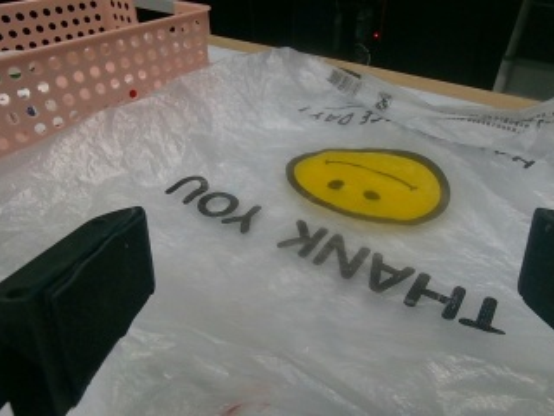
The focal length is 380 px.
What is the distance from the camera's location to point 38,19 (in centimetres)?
47.4

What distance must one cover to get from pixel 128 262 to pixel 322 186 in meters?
0.203

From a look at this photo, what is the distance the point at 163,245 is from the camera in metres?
0.235

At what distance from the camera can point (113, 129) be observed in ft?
1.085

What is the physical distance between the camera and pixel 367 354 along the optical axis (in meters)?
0.169

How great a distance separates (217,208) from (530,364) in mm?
196

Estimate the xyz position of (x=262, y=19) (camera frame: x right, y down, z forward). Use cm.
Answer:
(-5.5, -73.4, 147.2)

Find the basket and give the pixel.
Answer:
(68, 78)

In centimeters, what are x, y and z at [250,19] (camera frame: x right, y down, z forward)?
(-10.2, -73.1, 147.0)

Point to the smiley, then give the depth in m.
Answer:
[367, 184], 0.267 m

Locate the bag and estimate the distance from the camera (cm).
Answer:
(224, 285), 20.7 cm

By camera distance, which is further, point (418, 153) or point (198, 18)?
point (198, 18)

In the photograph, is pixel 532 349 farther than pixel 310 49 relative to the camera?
No

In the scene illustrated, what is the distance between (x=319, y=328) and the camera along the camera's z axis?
182mm

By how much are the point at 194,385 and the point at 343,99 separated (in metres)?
0.304

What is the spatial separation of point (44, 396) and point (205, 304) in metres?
0.140

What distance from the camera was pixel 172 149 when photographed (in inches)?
13.04

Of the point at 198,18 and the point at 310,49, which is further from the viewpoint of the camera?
the point at 310,49

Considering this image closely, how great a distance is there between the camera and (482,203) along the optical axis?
0.802 feet

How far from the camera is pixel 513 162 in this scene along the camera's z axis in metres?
0.276
